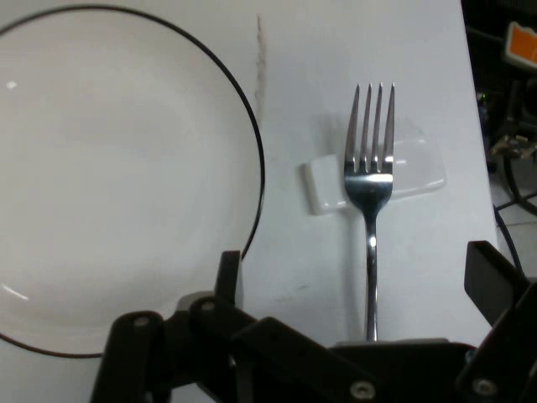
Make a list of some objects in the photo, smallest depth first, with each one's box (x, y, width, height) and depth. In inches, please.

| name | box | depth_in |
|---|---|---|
| silver metal fork | [343, 83, 51, 258] | 11.4 |
| white plate | [0, 8, 264, 348] | 11.6 |

